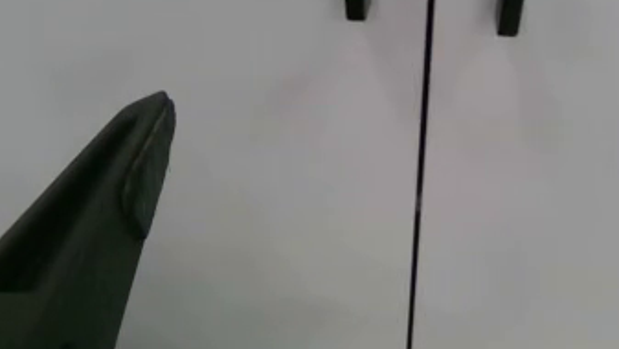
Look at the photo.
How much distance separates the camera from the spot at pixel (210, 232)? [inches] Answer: 19.0 in
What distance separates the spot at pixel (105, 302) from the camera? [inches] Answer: 3.7 in
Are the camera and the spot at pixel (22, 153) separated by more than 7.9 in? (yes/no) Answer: Yes
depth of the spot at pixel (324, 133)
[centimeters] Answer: 39.1 cm
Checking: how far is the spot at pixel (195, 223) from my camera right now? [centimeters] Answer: 47.9 cm
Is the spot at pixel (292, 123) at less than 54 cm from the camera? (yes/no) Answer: Yes
